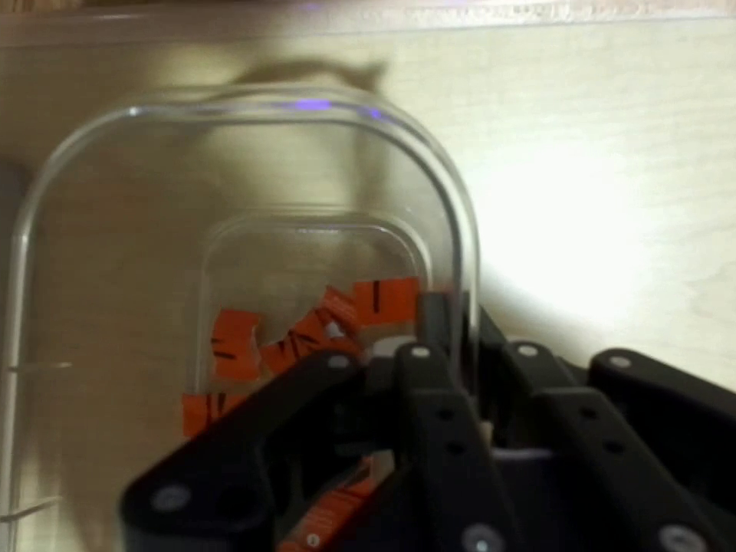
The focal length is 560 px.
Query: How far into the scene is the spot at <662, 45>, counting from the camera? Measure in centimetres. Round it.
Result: 22 cm
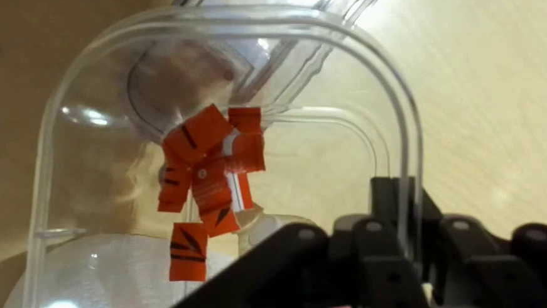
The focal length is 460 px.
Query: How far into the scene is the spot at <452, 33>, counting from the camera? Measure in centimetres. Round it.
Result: 34 cm
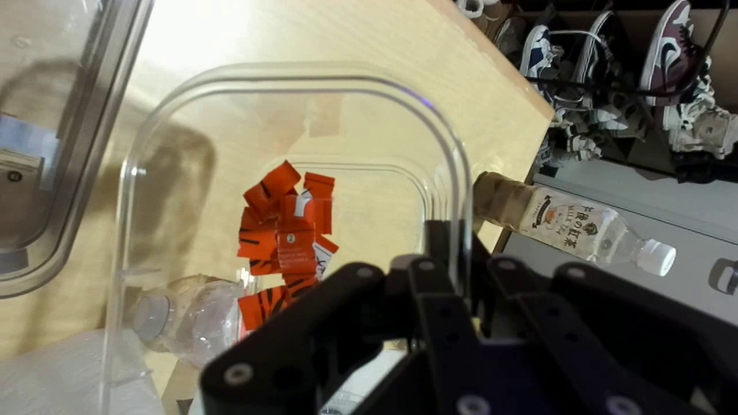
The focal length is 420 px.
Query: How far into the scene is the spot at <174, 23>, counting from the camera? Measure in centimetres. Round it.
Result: 27 cm
